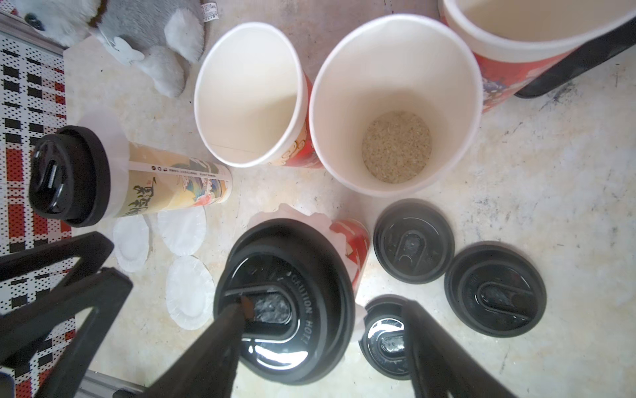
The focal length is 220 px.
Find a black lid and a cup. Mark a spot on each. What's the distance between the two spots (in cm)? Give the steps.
Black lid: pixel (493, 284), depth ~ 22.8 cm
Cup: pixel (252, 90), depth ~ 19.8 cm
Difference across the image ~ 29.3 cm
Depth difference = 22.8 - 19.8 = 3.0 cm
Straight-line distance = sqrt(difference across the image**2 + depth difference**2) = sqrt(29.3**2 + 3.0**2) = 29.5 cm
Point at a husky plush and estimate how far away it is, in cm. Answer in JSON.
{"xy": [142, 31], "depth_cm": 31.7}
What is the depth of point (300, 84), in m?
0.134
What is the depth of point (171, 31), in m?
0.342
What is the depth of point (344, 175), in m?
0.131
